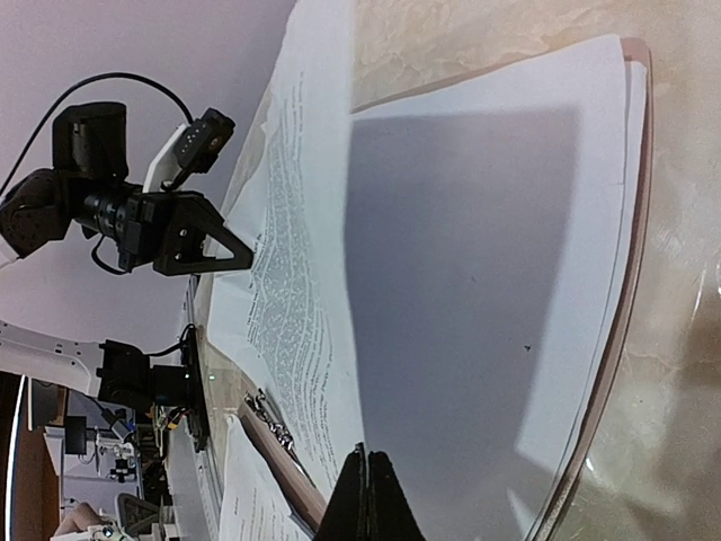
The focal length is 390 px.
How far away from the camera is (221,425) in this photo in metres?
0.40

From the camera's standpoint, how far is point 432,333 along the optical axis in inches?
6.24

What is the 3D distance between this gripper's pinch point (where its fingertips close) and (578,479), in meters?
0.07

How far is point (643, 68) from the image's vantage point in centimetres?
9.1

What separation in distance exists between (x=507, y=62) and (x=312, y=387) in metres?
0.21

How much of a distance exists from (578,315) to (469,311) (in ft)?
0.15

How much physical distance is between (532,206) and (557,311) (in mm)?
38

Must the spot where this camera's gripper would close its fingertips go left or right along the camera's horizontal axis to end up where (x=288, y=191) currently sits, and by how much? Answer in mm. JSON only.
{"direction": "left", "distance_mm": 63}

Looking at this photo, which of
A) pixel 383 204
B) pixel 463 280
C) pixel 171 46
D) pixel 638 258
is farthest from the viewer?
pixel 171 46

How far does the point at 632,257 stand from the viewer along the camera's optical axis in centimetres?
9.5

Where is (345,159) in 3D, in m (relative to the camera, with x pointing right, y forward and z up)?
(-0.011, 0.243, 0.071)

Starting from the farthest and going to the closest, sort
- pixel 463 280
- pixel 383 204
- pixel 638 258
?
pixel 383 204, pixel 463 280, pixel 638 258

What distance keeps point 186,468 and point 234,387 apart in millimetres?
363

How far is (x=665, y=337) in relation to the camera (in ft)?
0.28

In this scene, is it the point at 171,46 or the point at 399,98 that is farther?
the point at 171,46

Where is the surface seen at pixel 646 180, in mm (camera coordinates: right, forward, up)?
(86, 93, 27)

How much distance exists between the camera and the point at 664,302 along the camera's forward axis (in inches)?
3.38

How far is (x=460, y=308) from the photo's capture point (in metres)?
0.15

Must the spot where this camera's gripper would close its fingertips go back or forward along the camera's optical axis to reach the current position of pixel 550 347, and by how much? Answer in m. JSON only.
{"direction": "forward", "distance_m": 0.020}

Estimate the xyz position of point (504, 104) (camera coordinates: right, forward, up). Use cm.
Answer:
(5.8, 14.1, 6.8)

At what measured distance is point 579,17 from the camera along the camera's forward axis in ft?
0.37

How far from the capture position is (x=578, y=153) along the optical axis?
0.11m

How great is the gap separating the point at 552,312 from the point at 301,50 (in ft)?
1.24

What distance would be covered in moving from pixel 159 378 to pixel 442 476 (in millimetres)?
483

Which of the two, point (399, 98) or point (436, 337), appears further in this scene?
point (399, 98)

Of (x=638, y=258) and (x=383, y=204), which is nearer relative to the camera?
(x=638, y=258)

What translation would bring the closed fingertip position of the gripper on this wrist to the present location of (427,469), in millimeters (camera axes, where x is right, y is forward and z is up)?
(26, 53, -32)
